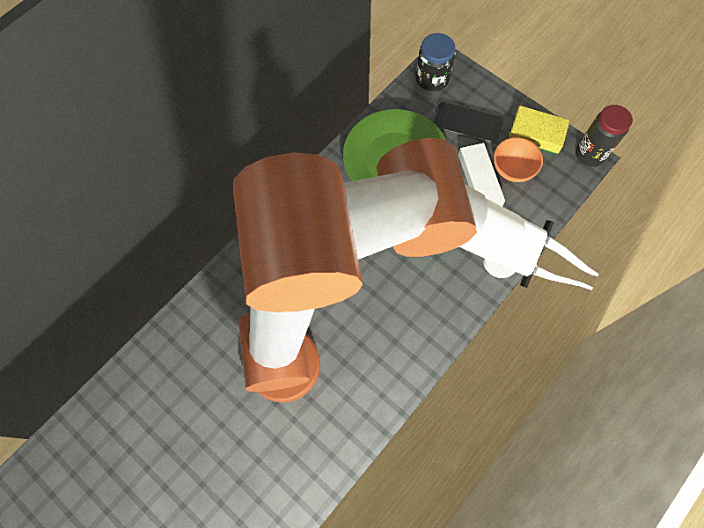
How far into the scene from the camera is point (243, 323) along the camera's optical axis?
0.933 metres

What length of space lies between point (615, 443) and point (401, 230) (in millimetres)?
675

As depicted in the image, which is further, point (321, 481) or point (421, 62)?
point (421, 62)

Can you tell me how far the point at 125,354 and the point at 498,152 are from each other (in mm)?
859

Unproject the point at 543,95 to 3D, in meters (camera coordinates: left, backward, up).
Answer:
(-0.795, -2.368, 0.700)

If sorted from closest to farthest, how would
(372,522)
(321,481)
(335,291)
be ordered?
(335,291), (321,481), (372,522)

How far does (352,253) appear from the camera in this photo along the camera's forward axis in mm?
499

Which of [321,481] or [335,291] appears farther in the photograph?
[321,481]

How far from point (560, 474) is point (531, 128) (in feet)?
2.366

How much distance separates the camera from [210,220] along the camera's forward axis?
59.68 inches

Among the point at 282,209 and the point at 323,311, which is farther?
the point at 323,311

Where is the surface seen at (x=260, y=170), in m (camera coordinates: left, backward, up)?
(0.081, -0.502, 0.082)

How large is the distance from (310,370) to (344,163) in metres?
0.444

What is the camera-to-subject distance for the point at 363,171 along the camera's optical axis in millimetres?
1218

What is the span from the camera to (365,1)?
4.658 ft

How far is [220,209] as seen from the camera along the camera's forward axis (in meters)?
1.520

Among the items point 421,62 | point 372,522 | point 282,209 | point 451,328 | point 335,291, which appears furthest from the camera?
point 372,522

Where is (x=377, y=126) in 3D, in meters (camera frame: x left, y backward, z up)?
(-0.057, -1.252, 0.302)

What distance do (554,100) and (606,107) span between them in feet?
4.410

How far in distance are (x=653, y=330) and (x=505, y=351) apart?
2.342 ft

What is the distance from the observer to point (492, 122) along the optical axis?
4.119ft

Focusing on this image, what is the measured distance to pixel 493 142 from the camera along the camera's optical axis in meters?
1.240

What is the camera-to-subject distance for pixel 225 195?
149.4 cm
